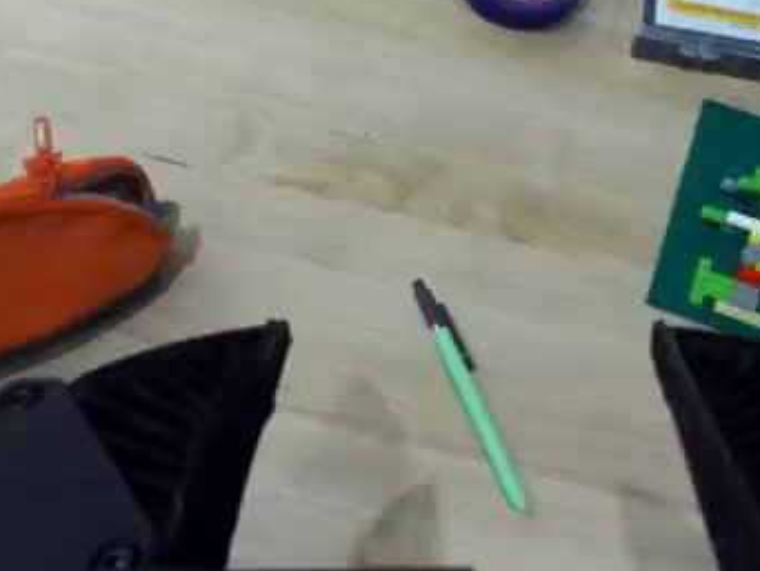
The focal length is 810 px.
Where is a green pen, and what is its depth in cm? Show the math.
Pixel: (472, 403)
Opposite edges: (421, 280), (524, 511)
Span in the image = √((524 - 421)² + (511 - 280)²) = 253 px
Physical span ≈ 14.6 cm
Distance = focal length · physical span / span in the image = 810 · 14.6 / 253 = 46.7 cm
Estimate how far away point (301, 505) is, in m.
0.440
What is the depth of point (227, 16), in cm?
56.1
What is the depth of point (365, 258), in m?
0.498
